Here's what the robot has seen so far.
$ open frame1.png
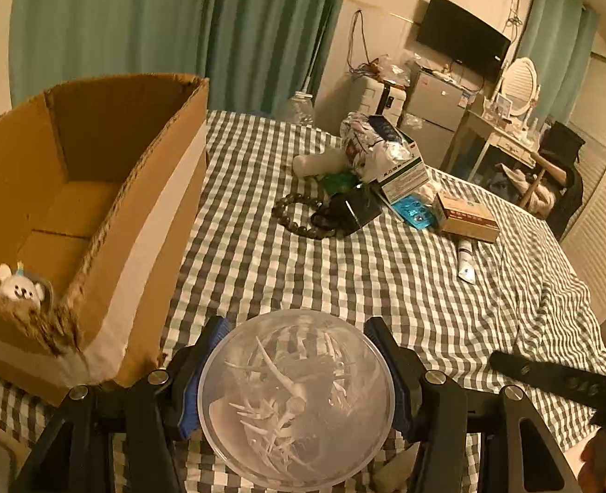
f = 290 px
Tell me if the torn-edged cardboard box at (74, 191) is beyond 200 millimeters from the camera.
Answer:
Yes.
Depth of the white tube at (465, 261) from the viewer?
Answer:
364 millimeters.
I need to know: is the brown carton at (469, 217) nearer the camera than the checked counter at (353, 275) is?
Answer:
No.
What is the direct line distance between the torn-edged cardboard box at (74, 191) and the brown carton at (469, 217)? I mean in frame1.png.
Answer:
556 millimeters.
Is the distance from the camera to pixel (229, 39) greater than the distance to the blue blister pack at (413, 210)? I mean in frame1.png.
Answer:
Yes.
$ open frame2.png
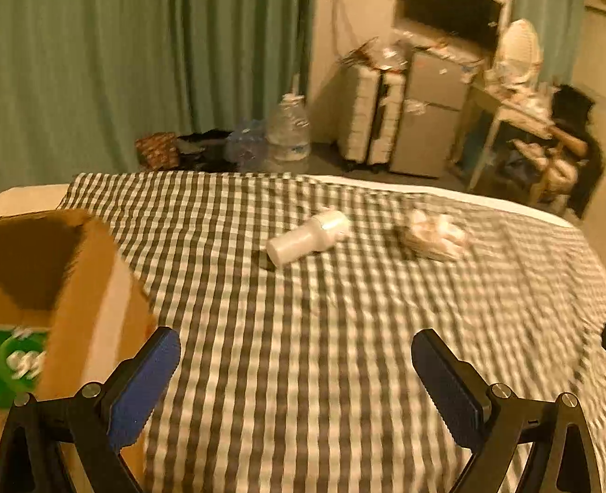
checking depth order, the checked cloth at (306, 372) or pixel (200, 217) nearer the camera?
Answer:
The checked cloth at (306, 372).
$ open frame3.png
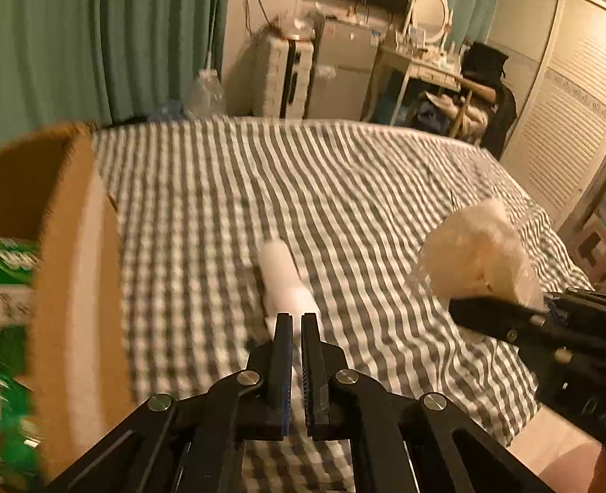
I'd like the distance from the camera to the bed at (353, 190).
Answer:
395 millimeters.
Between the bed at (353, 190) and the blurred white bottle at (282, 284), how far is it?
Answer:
207 millimeters.
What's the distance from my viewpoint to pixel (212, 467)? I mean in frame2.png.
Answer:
171 millimeters.
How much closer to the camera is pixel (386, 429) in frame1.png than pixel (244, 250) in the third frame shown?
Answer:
225 millimeters.
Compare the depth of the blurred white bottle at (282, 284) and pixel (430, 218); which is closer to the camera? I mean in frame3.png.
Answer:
The blurred white bottle at (282, 284).
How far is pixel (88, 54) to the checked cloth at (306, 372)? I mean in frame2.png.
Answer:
1273 millimeters.
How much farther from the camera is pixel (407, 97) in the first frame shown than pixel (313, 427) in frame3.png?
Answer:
1426 millimeters.
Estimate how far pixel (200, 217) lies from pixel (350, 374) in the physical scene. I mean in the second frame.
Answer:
253 millimeters.
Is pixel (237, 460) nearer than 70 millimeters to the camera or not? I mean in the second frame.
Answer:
No.
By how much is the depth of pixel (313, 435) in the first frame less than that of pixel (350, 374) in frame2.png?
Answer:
165 millimeters.
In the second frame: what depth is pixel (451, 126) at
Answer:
1455 millimeters.
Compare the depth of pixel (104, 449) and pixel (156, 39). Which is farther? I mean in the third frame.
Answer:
Pixel (156, 39).
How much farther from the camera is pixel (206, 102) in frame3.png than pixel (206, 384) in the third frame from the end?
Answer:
1200 millimeters.
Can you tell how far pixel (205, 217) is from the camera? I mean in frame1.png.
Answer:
313 millimeters.
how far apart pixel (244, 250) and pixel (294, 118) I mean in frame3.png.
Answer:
1563 millimeters.
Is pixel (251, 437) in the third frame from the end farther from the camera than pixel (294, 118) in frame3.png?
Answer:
No.
